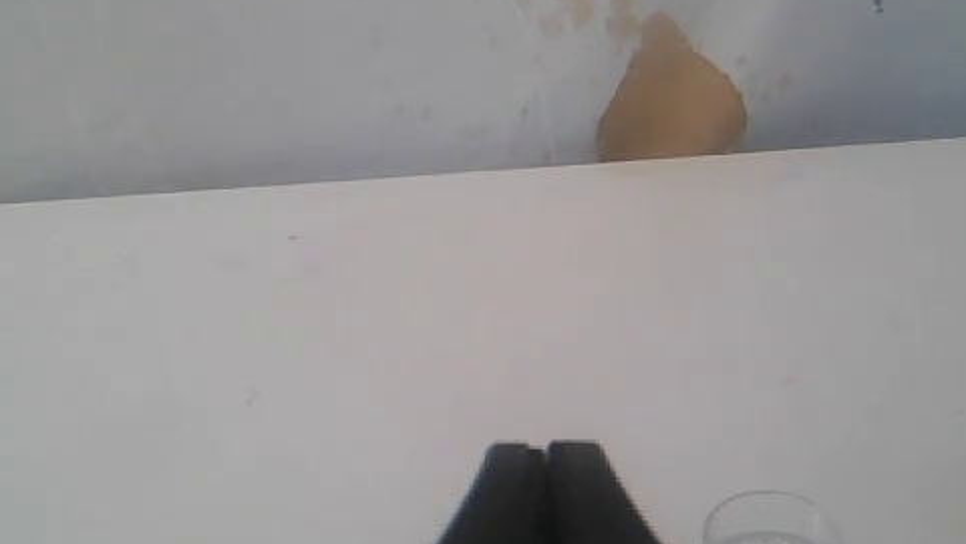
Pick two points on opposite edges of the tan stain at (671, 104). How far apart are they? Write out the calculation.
Physical size ≈ 10.1 cm
Edges: (620, 81), (741, 135)
Size in pixels = √((741 − 620)² + (135 − 81)²) = 133 px
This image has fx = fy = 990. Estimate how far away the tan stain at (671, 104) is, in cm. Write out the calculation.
Distance = focal length × physical size / size in pixels = 990 × 10.1 / 133 = 75.2 cm
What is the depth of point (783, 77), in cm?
72.1
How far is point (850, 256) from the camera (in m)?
0.566
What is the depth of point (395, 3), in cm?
69.6
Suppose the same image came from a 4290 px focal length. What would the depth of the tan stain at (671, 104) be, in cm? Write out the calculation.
Distance = focal length × physical size / size in pixels = 4290 × 10.1 / 133 = 325.8 cm
